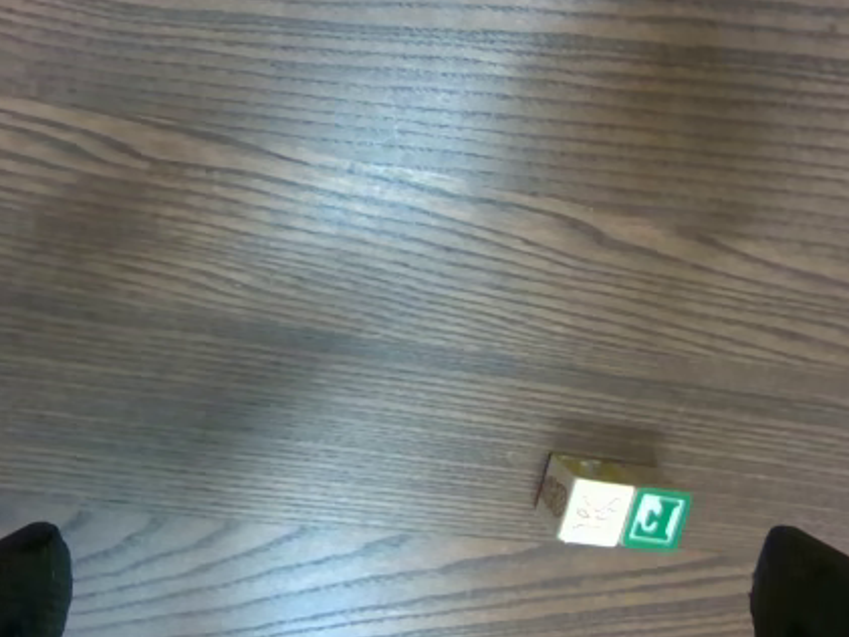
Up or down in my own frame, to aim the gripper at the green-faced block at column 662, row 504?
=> down
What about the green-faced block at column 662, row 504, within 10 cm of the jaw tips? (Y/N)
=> N
